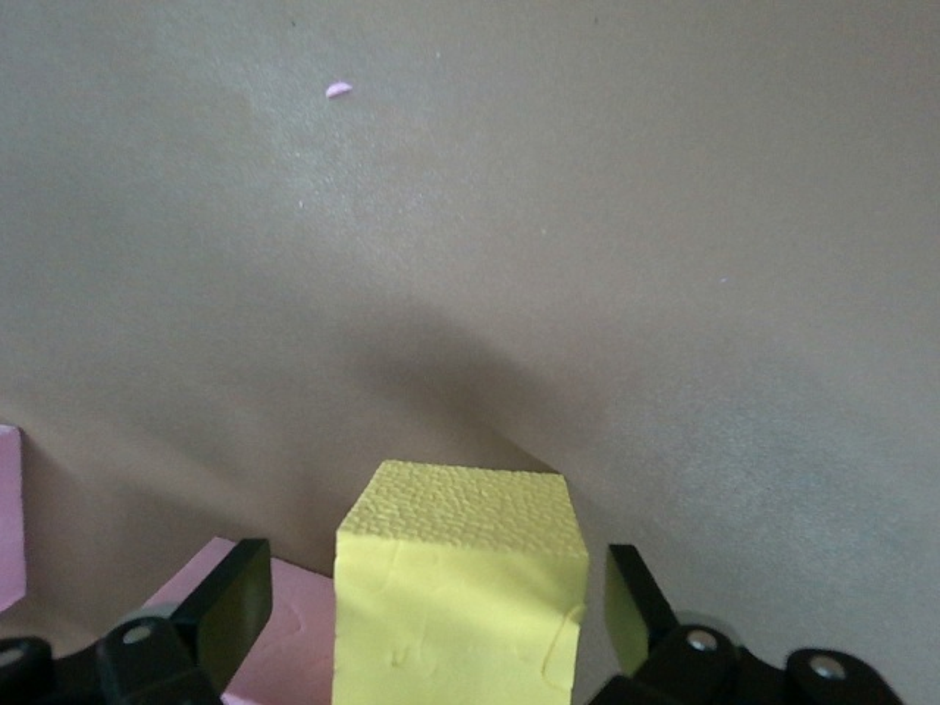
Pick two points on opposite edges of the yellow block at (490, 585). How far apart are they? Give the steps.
True span ≈ 5.9 cm
Edge pixels: (335, 582), (583, 587)
Span in pixels = √((583 - 335)² + (587 - 582)²) = 248 px
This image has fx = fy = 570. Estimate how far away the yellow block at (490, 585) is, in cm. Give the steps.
Distance from the camera = focal length × true span / span in pixels = 570 × 5.9 / 248 = 13.6 cm
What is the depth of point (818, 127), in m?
0.173
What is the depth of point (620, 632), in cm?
13.5
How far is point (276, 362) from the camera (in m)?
0.189
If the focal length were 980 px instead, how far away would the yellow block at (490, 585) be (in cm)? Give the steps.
Distance from the camera = focal length × true span / span in pixels = 980 × 5.9 / 248 = 23.3 cm
